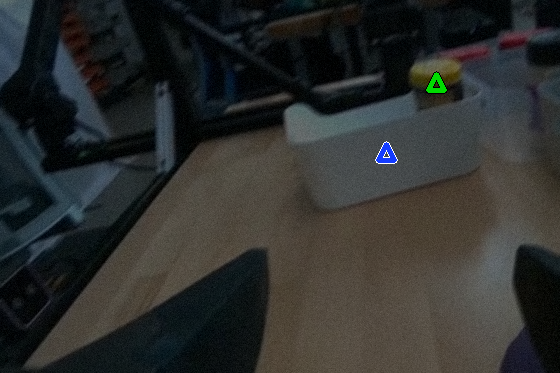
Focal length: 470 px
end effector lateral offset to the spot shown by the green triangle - 8 cm to the right
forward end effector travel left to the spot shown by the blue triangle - 35 cm
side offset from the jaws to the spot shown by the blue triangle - 3 cm to the right
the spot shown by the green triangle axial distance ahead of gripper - 36 cm
